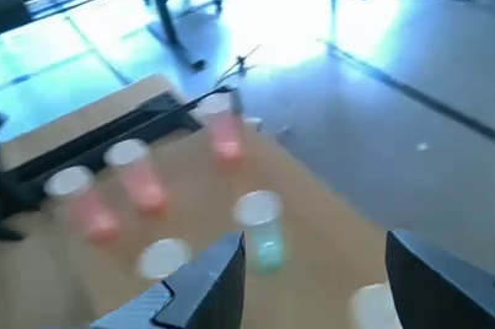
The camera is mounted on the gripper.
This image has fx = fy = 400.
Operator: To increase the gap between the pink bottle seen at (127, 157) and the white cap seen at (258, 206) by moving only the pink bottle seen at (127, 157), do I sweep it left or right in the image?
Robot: Left
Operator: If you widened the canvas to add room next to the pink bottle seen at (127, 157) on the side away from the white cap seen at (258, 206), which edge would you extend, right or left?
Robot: Left
